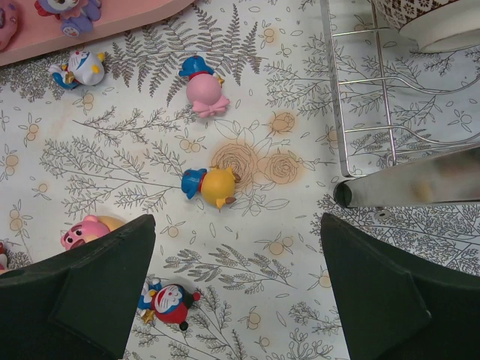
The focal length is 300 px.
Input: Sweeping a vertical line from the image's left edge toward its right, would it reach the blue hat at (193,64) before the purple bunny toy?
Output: no
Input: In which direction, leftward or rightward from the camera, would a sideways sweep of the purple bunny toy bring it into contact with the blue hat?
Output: rightward
